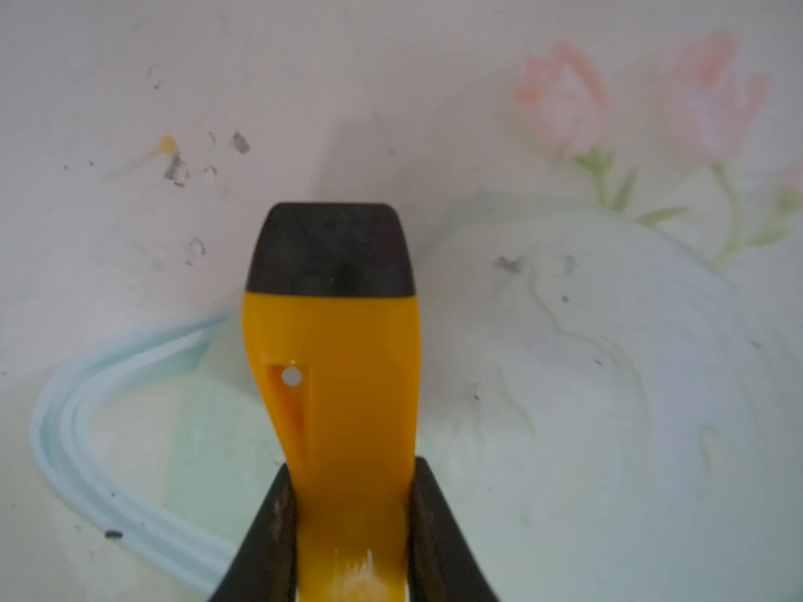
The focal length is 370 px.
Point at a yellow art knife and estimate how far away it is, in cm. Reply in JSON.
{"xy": [340, 357], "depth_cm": 7.2}
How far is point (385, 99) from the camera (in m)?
0.100
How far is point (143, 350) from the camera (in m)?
0.111
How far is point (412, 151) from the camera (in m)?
0.101
